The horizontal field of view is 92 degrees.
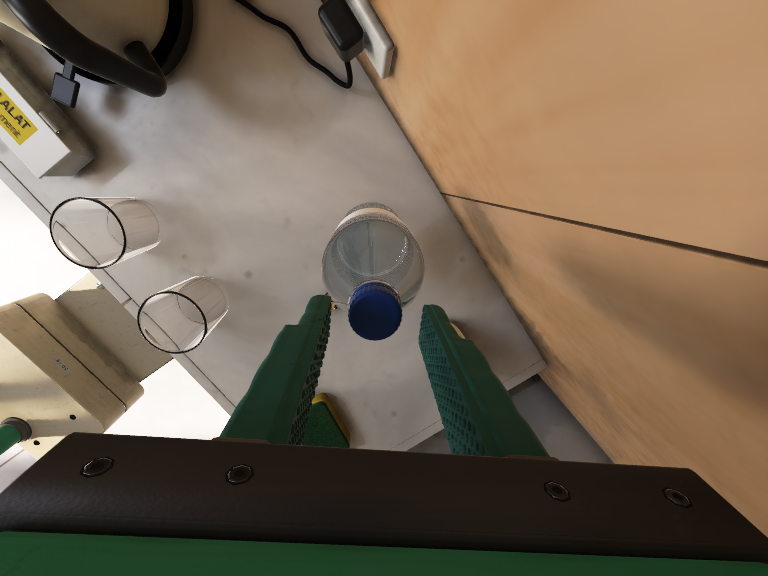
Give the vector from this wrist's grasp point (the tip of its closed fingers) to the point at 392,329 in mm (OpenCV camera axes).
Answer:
(9, 6, 2)

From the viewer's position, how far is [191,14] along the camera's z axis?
0.423 meters

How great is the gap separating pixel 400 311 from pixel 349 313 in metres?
0.029

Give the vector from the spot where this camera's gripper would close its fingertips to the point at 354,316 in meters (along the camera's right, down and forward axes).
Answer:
(-0.012, -0.002, -0.001)

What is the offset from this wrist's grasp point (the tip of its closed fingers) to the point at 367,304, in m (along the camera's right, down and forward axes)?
(-0.005, -0.009, -0.002)

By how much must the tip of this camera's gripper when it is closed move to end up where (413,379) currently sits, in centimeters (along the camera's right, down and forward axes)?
(5.1, 12.5, 37.0)

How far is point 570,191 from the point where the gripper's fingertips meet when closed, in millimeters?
115

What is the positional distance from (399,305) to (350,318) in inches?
1.12

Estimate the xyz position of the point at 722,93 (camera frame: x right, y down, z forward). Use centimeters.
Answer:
(7.0, -4.0, 7.6)

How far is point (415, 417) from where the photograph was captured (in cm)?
59.8

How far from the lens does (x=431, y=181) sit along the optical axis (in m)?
0.493

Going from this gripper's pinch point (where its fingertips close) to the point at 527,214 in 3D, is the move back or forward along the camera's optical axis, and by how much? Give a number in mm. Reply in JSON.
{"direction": "forward", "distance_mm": 26}

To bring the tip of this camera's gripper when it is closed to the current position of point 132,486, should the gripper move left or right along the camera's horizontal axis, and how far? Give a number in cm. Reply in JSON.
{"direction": "left", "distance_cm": 3.7}

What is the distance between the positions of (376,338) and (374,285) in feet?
0.100

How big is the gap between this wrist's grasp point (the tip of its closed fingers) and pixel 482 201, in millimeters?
182

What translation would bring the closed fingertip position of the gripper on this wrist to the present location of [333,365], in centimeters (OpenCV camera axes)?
(-7.3, 10.1, 35.8)

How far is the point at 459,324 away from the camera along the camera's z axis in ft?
1.817

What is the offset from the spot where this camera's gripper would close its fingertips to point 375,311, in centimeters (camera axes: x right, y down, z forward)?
(0.0, -0.5, -0.1)

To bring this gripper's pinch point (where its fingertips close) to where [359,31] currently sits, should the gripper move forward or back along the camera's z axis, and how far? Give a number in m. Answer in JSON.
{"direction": "forward", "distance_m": 0.078}

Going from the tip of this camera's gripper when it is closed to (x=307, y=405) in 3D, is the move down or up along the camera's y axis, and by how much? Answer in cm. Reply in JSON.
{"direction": "down", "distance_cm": 2.2}
